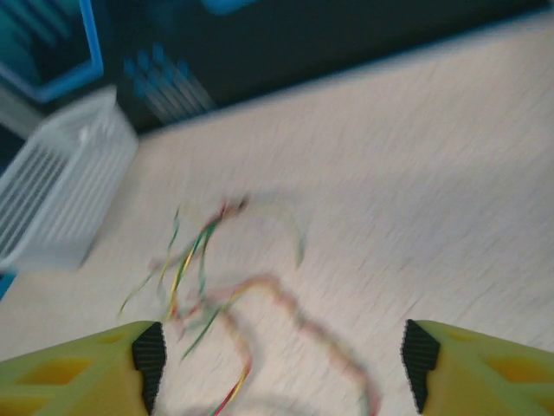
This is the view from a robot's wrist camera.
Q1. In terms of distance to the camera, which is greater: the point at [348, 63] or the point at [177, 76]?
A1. point at [177, 76]

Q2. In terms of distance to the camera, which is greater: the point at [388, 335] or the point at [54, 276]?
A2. point at [54, 276]

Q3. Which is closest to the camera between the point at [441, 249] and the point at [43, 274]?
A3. point at [441, 249]

